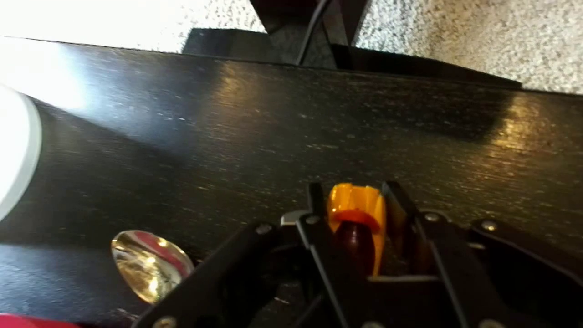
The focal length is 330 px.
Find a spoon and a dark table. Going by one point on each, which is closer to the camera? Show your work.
Spoon: pixel (150, 266), depth ≈ 23.0 cm
Dark table: pixel (255, 136), depth ≈ 25.9 cm
Depths: 23.0 < 25.9
Closer: spoon
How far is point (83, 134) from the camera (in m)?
0.311
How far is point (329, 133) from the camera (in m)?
0.242
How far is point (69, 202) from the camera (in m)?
0.294
